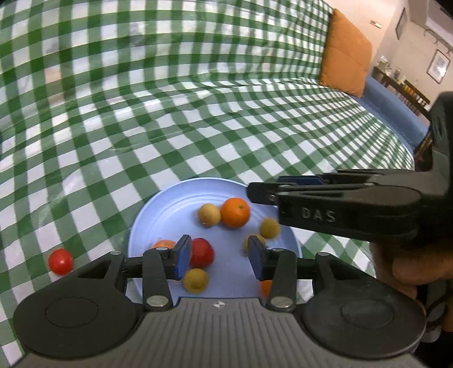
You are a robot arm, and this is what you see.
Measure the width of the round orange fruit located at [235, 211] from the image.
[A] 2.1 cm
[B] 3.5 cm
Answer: [B] 3.5 cm
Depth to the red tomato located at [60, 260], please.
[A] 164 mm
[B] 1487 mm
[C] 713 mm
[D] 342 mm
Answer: [A] 164 mm
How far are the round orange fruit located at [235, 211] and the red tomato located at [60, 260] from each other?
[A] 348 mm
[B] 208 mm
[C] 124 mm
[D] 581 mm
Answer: [B] 208 mm
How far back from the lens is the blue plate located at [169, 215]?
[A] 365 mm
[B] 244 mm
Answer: [B] 244 mm
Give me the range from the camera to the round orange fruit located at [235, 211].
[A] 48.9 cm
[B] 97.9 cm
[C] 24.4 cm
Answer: [C] 24.4 cm
